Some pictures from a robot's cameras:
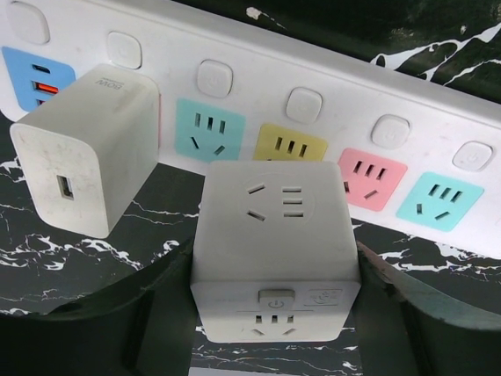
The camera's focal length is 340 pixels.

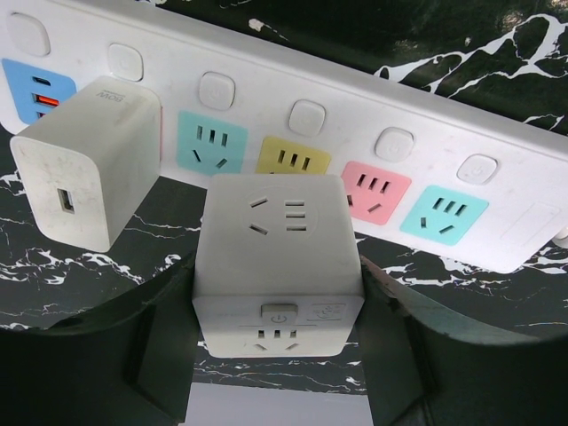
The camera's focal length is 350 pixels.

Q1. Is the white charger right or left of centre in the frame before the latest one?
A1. Left.

